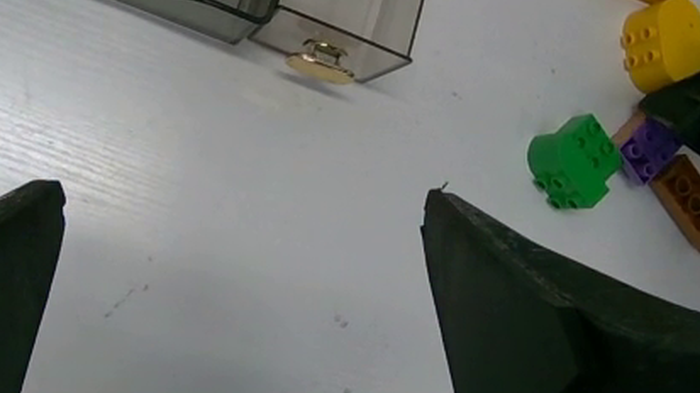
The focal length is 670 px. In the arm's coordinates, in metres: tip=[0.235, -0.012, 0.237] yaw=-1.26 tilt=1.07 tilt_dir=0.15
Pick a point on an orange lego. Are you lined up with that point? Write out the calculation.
Orange lego: pixel (690, 200)
Where the gripper would land if lowered vertically: (143, 220)
Offset right in the picture ≈ 0.374 m
Offset up in the picture ≈ 0.017 m
Picture right, in the arm's axes = (cos(yaw), sin(yaw)) = (cos(-1.26), sin(-1.26)) = (0.306, -0.952)
Picture up, in the arm's axes = (-sin(yaw), cos(yaw)) = (0.952, 0.306)
Move = offset right * picture right + offset up * picture up = 0.374 * (0.306, -0.952) + 0.017 * (0.952, 0.306) = (0.131, -0.351) m
Goal = tip + move = (0.235, -0.012) + (0.131, -0.351) = (0.366, -0.363) m
Distance to move = sqrt(0.131^2 + (-0.351)^2) = 0.375 m
Lined up (within 0.02 m)? 0.375 >= 0.02, so no
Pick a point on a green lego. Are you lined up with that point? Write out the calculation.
Green lego: pixel (573, 161)
Where the gripper would land if lowered vertically: (143, 220)
Offset right in the picture ≈ 0.260 m
Offset up in the picture ≈ 0.038 m
Picture right, in the arm's axes = (cos(yaw), sin(yaw)) = (cos(-1.26), sin(-1.26)) = (0.306, -0.952)
Picture up, in the arm's axes = (-sin(yaw), cos(yaw)) = (0.952, 0.306)
Move = offset right * picture right + offset up * picture up = 0.260 * (0.306, -0.952) + 0.038 * (0.952, 0.306) = (0.116, -0.236) m
Goal = tip + move = (0.235, -0.012) + (0.116, -0.236) = (0.351, -0.248) m
Distance to move = sqrt(0.116^2 + (-0.236)^2) = 0.263 m
Lined up (within 0.02 m)? 0.263 >= 0.02, so no
